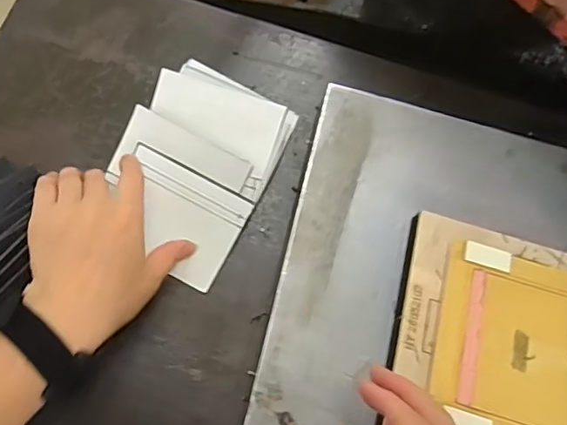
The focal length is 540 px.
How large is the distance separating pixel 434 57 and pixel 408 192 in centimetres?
19.9

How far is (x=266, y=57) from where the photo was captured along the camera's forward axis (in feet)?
1.768

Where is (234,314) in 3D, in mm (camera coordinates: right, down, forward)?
(-41, 83, 431)

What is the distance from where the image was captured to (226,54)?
1.738ft

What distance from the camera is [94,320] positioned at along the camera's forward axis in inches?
11.82

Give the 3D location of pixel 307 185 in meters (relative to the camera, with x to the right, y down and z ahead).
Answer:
(0.017, -0.021, 0.458)

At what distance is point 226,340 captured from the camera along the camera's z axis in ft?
1.386

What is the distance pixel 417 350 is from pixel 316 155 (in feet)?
0.575

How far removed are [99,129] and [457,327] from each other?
0.334m

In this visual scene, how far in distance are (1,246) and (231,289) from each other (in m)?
0.182

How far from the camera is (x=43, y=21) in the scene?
1.641 feet

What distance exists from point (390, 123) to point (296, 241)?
0.461 ft

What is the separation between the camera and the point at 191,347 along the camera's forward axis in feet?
1.369

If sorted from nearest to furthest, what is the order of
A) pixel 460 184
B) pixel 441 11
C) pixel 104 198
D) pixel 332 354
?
pixel 104 198 → pixel 332 354 → pixel 460 184 → pixel 441 11

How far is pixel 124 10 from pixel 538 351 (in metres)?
0.457

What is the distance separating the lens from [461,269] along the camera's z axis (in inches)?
16.90

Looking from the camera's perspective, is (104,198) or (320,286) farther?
(320,286)

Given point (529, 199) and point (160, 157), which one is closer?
point (160, 157)

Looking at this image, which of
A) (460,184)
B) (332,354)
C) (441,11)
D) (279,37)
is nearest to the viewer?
(332,354)

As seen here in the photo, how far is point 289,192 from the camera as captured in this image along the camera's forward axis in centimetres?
48.5

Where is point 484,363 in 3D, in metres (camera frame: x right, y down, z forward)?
(0.138, 0.108, 0.407)

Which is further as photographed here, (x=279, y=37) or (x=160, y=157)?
(x=279, y=37)

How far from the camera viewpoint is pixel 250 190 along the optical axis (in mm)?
445
